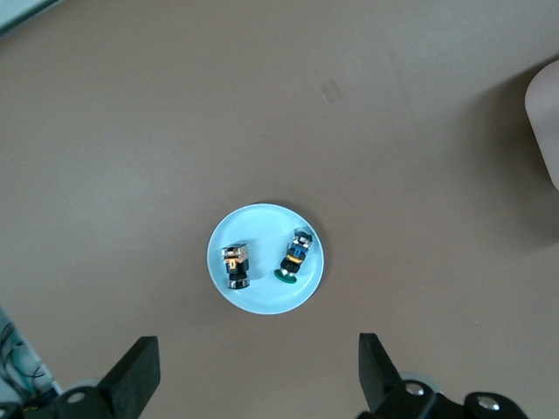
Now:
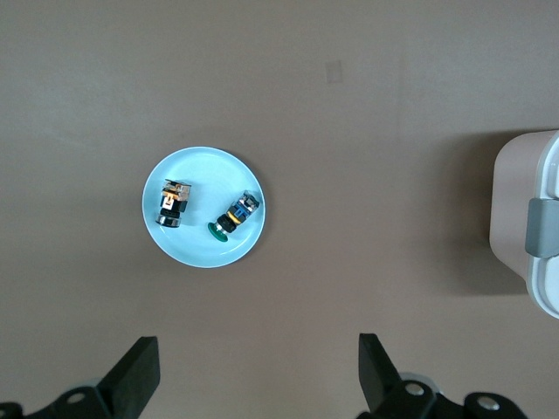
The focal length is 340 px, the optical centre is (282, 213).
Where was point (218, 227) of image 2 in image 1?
[284, 272]
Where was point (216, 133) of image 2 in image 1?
[249, 189]
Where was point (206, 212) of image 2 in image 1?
[268, 261]
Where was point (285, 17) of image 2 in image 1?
[268, 65]
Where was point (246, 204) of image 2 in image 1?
[301, 243]
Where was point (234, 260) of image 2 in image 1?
[310, 294]
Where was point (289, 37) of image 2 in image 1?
[278, 80]
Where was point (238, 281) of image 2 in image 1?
[321, 311]
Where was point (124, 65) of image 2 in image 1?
[151, 165]
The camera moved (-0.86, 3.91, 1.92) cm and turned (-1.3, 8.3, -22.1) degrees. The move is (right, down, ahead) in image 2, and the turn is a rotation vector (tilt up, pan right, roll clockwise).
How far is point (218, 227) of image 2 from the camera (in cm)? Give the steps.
Same point in image 1: (284, 272)
Lens distortion: small
Without the rotation = (284, 272) rotated by (1.3, -8.3, 22.1) degrees = (214, 252)
Parallax in y = 252 - 227 = 25 px
Pixels from centre = 252 - 213 = 39 px
Depth = (focal length · move down - pixels from centre · move ahead) / parallax = (340 · 3.91 - 39 · 1.92) / 25 = (1329.4 - 74.88) / 25 = 1254.52 / 25 = 50.2 cm
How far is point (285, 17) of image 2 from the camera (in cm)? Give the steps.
Same point in image 1: (268, 65)
Lens distortion: small
Without the rotation = (268, 65) rotated by (1.3, -8.3, 22.1) degrees = (278, 52)
Parallax in y = 52 - 17 = 35 px
Pixels from centre = 52 - 213 = -161 px
Depth = (focal length · move down - pixels from centre · move ahead) / parallax = (340 · 3.91 - (-161) · 1.92) / 35 = (1329.4 - (-309.12)) / 35 = 1638.52 / 35 = 46.8 cm
